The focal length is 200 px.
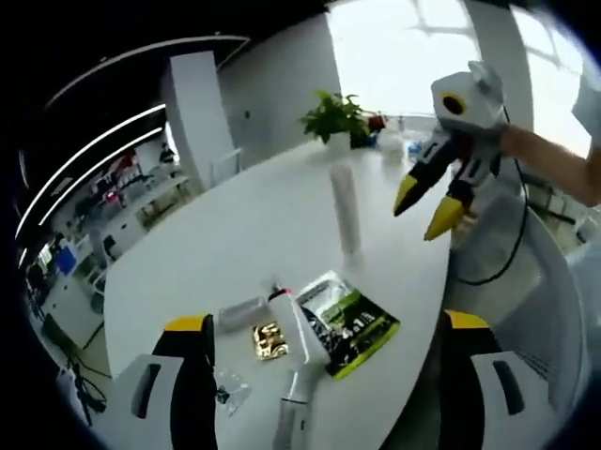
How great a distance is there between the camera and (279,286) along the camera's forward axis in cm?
29.7

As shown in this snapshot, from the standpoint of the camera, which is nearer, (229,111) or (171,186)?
(171,186)

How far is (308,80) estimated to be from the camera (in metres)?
2.051

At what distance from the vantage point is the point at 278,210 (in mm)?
596

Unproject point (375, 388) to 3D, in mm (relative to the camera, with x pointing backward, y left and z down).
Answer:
(-175, -65, 188)

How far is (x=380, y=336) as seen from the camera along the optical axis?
232 millimetres

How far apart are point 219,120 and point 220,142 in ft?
1.138

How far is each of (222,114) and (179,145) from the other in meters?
0.757

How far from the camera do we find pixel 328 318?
27.1cm

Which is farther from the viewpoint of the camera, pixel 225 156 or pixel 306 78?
pixel 306 78

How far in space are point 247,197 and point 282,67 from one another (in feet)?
8.180

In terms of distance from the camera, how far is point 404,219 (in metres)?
0.441

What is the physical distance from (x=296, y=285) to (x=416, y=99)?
233.6 centimetres

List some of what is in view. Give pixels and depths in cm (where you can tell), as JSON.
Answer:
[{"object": "potted plant", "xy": [333, 117], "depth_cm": 91.7}, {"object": "long white tube", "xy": [346, 208], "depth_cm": 29.6}, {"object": "gold packet", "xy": [269, 339], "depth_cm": 25.4}, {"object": "red band", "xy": [286, 290]}, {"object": "small silver tube", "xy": [242, 314], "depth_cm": 27.6}, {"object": "clear packet", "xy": [228, 386]}]

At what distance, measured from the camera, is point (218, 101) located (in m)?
2.126

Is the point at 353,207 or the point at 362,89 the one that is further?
the point at 362,89

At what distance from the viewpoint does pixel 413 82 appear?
156.1 cm

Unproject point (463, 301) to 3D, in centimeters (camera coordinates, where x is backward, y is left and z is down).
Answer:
(-23.7, -22.3, 11.0)
